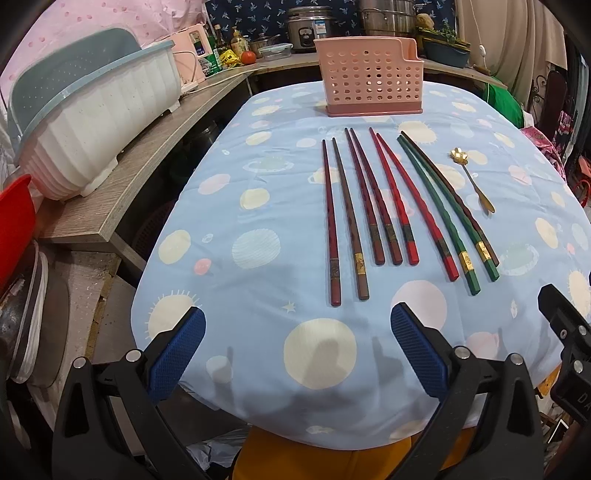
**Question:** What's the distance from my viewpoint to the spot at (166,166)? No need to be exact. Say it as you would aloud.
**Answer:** Twenty-six inches

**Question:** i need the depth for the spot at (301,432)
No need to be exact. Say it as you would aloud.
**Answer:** Four inches

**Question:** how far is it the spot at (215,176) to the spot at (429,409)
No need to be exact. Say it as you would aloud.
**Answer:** Fourteen inches

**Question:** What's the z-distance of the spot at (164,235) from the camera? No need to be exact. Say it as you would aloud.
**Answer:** Ten inches

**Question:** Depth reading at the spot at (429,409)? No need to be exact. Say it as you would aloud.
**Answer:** Four inches

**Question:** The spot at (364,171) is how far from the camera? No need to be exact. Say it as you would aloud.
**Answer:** Ten inches

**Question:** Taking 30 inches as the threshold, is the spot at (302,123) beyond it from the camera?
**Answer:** No

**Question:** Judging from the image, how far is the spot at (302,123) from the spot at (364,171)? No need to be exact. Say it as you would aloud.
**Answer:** Seven inches

